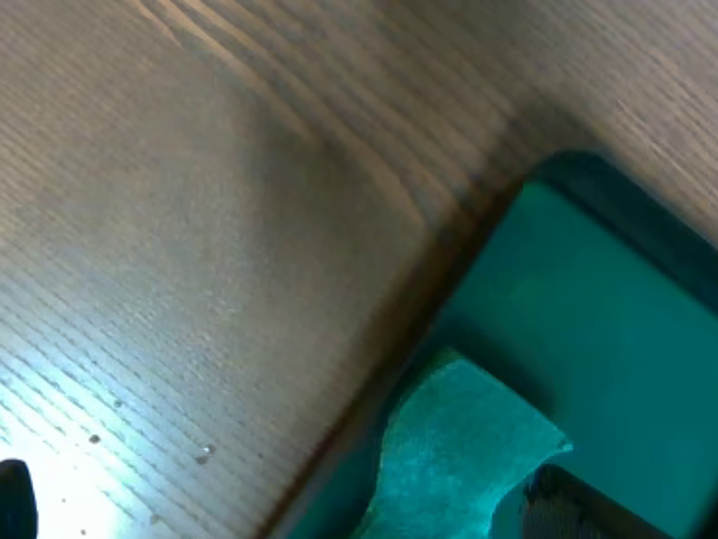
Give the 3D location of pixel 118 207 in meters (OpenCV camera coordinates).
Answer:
(-0.105, -0.027, 0.263)

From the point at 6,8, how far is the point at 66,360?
15.4 centimetres

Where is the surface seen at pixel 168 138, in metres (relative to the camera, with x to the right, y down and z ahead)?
(-0.084, -0.058, 0.269)

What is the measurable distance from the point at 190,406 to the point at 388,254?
11.3cm

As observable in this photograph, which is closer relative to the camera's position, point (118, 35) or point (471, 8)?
point (118, 35)

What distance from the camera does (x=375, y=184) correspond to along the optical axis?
0.291 metres

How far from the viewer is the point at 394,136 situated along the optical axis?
0.964 feet

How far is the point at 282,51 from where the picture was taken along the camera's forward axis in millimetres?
282

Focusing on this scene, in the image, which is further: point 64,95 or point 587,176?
point 587,176

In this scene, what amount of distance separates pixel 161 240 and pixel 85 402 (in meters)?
0.077

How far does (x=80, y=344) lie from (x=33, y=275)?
0.036m

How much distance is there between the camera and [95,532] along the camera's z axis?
0.846 feet

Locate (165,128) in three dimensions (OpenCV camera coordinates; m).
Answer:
(-0.086, -0.062, 0.268)

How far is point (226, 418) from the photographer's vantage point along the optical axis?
0.272 meters

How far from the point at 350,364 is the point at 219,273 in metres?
0.072

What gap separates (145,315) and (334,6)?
16.4 cm

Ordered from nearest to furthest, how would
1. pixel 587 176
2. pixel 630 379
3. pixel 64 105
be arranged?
pixel 64 105
pixel 587 176
pixel 630 379

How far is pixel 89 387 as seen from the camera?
0.258 m

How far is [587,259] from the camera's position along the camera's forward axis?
311 mm

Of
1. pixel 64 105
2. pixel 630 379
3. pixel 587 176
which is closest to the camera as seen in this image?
pixel 64 105

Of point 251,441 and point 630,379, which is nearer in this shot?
point 251,441

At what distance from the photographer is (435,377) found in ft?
0.864

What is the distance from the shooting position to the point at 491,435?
0.882 feet
